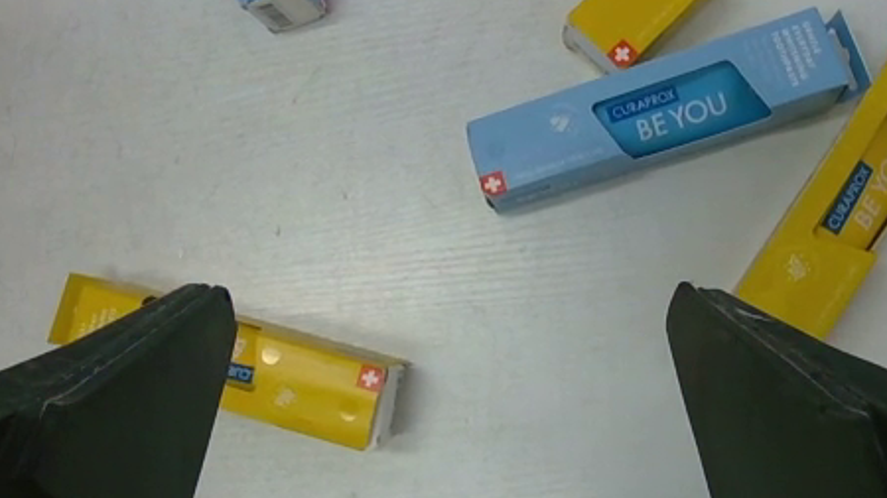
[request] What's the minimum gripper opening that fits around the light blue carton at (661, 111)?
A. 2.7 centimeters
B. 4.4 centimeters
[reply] B.
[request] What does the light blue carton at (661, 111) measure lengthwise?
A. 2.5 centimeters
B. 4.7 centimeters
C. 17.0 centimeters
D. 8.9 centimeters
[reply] C.
